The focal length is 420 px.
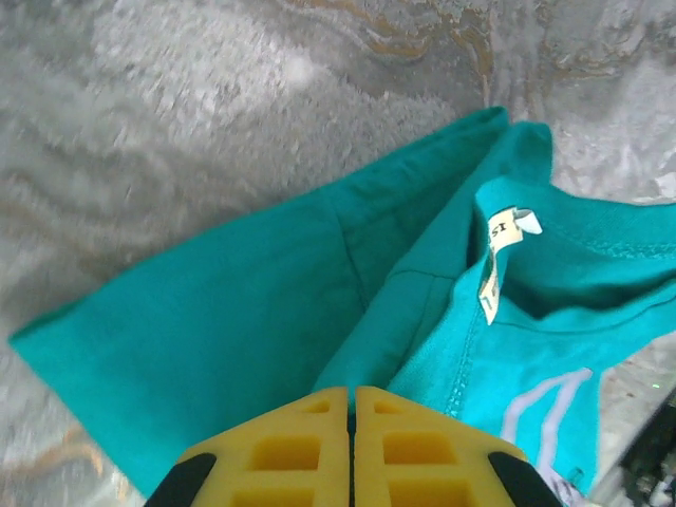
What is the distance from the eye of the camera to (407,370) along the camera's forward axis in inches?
3.87

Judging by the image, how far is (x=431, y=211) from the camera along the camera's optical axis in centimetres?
17.8

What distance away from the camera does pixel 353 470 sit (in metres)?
0.061

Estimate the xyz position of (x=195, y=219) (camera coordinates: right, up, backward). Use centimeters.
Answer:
(-5.1, 1.2, -14.2)

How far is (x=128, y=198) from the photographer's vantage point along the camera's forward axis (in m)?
0.131

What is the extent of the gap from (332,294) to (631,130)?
0.242 metres

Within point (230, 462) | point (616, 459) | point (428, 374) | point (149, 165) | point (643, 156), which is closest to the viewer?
point (230, 462)

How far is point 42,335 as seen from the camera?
0.400ft

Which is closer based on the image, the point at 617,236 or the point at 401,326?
the point at 401,326

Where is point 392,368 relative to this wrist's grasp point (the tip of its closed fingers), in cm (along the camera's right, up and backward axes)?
(1.1, 0.7, -0.8)

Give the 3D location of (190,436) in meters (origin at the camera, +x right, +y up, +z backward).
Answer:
(-0.053, -0.063, -0.143)

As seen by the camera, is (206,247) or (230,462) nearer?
(230,462)

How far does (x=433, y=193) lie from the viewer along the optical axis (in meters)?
0.179

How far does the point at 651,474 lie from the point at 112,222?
483mm

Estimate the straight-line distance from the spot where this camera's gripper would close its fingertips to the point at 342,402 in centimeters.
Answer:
1.4

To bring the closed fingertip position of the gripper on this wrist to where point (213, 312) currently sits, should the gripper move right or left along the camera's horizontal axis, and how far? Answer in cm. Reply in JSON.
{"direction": "left", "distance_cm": 4.6}

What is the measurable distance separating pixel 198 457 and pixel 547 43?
244 millimetres

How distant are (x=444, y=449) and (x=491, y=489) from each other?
0.045 ft

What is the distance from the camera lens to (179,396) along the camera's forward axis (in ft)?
0.458

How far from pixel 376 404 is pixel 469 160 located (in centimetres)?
14.0

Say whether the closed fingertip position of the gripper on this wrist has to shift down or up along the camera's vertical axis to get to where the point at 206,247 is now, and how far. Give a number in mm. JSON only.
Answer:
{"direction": "up", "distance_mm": 37}

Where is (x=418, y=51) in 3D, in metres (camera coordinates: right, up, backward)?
(0.032, 0.086, -0.175)

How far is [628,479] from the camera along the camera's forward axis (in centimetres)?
37.0

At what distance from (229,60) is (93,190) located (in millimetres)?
61

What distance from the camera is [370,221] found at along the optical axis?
0.168 m

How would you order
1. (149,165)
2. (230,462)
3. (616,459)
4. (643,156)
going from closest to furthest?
(230,462) → (149,165) → (643,156) → (616,459)

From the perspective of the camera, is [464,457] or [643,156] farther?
[643,156]
